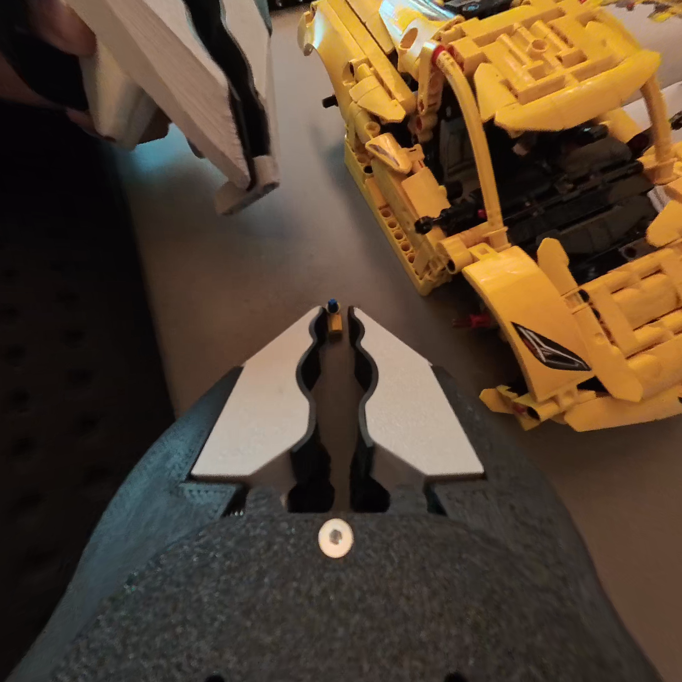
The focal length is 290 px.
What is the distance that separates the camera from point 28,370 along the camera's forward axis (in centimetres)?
12.6

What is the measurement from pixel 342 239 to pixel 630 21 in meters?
0.222

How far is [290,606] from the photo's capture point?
4.2 centimetres

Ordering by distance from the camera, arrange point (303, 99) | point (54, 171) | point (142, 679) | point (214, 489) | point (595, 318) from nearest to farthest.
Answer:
point (142, 679), point (214, 489), point (595, 318), point (54, 171), point (303, 99)

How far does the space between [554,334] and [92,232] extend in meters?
0.221

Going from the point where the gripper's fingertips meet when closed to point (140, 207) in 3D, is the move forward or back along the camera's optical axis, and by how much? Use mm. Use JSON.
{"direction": "forward", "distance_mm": 24}

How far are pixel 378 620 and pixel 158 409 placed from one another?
0.434ft

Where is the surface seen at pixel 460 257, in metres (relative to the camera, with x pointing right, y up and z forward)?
(0.047, 0.033, 0.113)

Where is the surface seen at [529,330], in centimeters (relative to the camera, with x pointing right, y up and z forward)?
(6.6, 0.4, 10.0)

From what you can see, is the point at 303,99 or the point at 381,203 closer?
the point at 381,203

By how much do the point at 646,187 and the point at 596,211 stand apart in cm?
2.5

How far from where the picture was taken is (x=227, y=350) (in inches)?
5.96

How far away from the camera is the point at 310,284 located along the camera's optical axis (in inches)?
6.31

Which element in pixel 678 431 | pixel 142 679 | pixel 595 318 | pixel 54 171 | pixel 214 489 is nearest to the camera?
pixel 142 679

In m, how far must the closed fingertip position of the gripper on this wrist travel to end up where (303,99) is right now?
0.159

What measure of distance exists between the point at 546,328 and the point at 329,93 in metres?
0.209

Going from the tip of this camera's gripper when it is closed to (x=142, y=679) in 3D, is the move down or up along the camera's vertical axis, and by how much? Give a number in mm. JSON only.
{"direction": "down", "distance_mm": 58}

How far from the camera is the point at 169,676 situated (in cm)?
3.6

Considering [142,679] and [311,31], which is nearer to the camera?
[142,679]

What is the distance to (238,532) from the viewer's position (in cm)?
5.0

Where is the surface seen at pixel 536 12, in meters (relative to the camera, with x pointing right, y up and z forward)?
(0.077, 0.130, 0.113)

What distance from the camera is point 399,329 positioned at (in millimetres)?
152

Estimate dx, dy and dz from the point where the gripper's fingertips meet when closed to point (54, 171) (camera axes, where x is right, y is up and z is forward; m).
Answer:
(-0.160, 0.080, 0.008)

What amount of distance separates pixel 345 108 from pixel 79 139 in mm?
161

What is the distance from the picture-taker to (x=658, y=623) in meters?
0.116

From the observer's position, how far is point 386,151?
129mm

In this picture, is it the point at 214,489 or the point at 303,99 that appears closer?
the point at 214,489
